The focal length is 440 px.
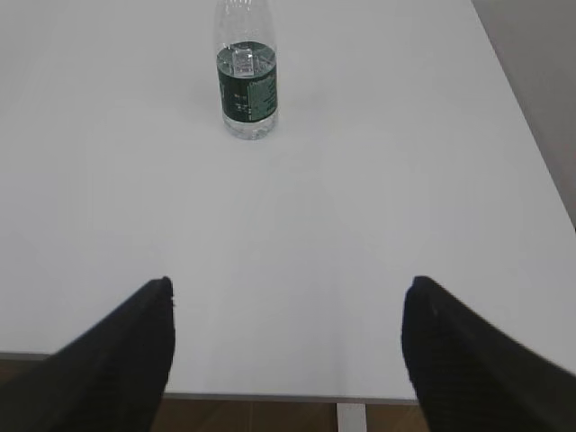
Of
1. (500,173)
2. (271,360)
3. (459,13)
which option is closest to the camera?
(271,360)

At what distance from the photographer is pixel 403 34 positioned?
59.8 centimetres

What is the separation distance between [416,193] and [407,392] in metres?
0.187

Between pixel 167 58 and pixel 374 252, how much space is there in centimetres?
34.8

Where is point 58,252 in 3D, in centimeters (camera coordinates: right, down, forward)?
(-19.4, 4.4, 37.3)

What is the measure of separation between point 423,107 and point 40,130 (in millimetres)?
413

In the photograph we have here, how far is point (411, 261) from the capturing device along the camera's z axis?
0.383m

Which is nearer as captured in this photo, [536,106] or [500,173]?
[500,173]

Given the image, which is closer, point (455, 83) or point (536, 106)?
point (455, 83)

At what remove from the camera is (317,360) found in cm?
32.8

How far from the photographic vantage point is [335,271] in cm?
37.4

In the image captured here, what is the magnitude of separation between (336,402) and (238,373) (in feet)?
0.236

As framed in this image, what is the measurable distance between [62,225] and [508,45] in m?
0.712

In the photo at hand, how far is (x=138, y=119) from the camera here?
47.5 cm

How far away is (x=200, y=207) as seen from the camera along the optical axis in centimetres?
40.9

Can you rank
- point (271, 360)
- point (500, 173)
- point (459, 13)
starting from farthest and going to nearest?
point (459, 13)
point (500, 173)
point (271, 360)

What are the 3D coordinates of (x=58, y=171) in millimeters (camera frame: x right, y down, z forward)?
(-222, -27, 426)

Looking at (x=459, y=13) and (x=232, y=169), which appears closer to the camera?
(x=232, y=169)

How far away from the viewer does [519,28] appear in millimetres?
707

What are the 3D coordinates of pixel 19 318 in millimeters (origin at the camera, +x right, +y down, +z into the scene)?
(-205, 90, 338)

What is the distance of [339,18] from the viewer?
0.614 metres

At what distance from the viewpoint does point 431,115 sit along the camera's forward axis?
1.639ft

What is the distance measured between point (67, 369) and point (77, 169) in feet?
1.282
